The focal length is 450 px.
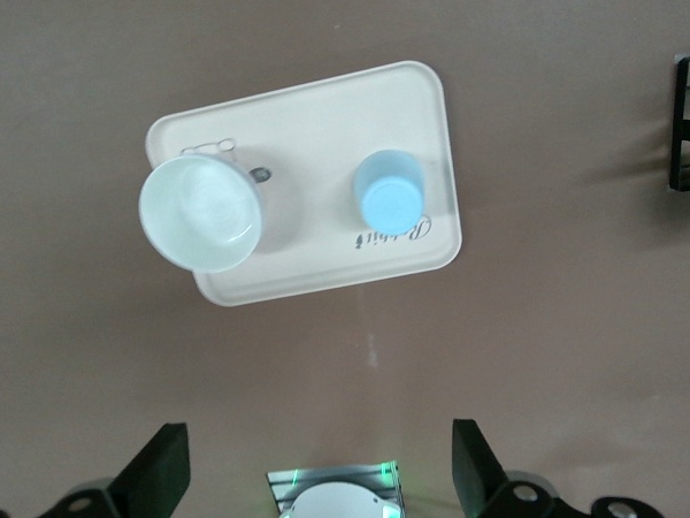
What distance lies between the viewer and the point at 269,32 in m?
0.423

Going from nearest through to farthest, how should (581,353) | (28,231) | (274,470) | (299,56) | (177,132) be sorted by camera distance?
(299,56) < (177,132) < (28,231) < (581,353) < (274,470)

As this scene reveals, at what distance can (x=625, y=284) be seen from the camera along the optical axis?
512mm

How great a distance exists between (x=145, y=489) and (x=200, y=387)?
50.6cm

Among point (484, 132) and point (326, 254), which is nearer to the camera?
point (484, 132)

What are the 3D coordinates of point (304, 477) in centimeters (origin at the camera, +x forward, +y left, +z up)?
(65.1, 6.0, -32.0)

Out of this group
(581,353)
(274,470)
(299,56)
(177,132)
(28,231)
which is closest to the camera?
(299,56)

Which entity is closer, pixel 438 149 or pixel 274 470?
pixel 438 149

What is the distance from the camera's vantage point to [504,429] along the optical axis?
603mm

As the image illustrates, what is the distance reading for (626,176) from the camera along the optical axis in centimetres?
46.4

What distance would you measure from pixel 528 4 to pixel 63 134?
0.480 m

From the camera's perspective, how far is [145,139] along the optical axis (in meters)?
0.468

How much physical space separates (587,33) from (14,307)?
709mm

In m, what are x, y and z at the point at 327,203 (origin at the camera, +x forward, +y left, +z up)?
(0.487, 0.019, 0.061)

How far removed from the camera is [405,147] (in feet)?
1.507

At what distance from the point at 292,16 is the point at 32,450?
69.0 cm

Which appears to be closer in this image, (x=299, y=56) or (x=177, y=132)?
(x=299, y=56)

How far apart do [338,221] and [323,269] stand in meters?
0.061

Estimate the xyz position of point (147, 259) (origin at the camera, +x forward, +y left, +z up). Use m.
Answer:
(0.522, 0.231, -0.001)

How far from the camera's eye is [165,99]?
451 millimetres

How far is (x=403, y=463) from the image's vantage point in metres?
0.633

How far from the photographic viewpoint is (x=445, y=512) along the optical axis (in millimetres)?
670

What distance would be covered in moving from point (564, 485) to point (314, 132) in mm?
605
